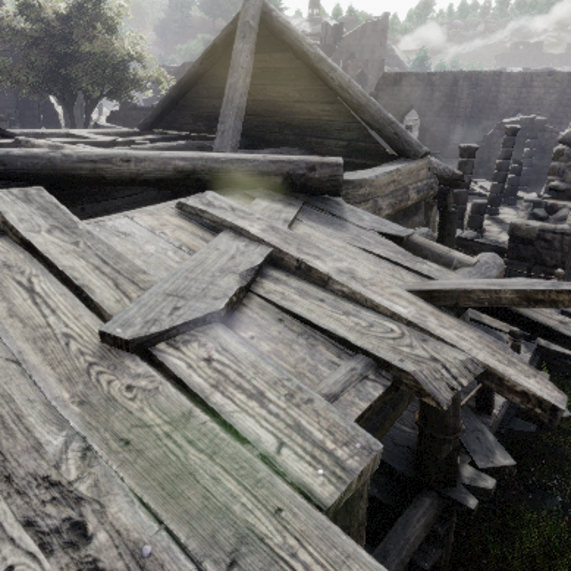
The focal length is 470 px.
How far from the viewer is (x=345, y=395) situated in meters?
2.59

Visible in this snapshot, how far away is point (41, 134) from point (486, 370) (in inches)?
467

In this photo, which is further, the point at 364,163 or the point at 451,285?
the point at 364,163

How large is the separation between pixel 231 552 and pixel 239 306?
5.29 feet

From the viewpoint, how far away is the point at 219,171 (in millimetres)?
5244

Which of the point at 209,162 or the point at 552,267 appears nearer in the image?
the point at 209,162

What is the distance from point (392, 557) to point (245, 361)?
340cm

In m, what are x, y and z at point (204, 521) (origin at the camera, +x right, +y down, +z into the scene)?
(-0.30, 0.86, 1.77)

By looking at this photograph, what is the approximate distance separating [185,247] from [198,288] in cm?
82

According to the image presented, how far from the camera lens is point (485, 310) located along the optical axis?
395 centimetres

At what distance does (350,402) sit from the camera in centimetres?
255

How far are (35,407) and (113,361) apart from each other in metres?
0.42

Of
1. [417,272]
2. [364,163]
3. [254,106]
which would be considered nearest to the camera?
[417,272]

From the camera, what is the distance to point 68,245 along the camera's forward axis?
10.2 ft

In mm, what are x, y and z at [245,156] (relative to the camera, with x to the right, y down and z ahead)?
(-470, -1500, 5311)

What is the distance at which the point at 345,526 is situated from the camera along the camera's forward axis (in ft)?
11.5

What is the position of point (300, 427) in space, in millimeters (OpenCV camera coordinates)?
(58, 658, 2265)

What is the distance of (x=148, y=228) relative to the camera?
12.6 ft

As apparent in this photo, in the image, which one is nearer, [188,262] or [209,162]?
[188,262]

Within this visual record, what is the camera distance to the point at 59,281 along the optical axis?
287 cm

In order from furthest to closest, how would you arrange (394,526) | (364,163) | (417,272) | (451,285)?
(364,163), (394,526), (417,272), (451,285)

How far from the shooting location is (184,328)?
2617 mm

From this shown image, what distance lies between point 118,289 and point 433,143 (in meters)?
43.0
